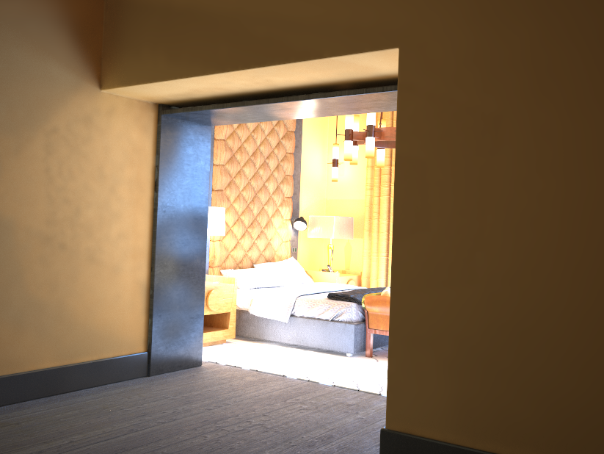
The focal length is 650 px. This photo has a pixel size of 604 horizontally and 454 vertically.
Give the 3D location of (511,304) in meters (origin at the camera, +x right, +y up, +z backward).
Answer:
(0.98, -0.36, -3.03)

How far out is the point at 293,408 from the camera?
14.7ft

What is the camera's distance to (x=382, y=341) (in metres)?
6.70

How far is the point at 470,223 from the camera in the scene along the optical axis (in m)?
3.16

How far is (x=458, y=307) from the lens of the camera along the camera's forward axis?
3.18 meters

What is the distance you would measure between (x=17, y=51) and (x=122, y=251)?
1.60 meters

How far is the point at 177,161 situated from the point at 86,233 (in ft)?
3.35

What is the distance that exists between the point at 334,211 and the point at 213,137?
8.30ft

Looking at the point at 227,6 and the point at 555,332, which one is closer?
the point at 555,332

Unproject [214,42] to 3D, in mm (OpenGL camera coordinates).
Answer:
(-563, 1192, -4213)

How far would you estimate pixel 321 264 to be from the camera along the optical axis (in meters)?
9.43

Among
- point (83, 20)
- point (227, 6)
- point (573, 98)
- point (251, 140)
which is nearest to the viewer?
point (573, 98)

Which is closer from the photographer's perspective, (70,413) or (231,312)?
(70,413)

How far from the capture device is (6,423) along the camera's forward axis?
13.0 feet

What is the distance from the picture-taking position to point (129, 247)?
5141 mm

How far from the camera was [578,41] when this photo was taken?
2.88 metres

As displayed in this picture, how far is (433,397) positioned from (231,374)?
2.57m

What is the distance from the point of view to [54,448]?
11.7 feet

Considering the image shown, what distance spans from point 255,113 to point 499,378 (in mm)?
2866

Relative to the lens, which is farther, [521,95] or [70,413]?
[70,413]

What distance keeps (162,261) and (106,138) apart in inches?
42.8

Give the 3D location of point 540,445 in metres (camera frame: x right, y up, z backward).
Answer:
(1.09, -0.99, -2.93)

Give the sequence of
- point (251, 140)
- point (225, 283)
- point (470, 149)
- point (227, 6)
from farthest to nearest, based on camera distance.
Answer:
1. point (251, 140)
2. point (225, 283)
3. point (227, 6)
4. point (470, 149)
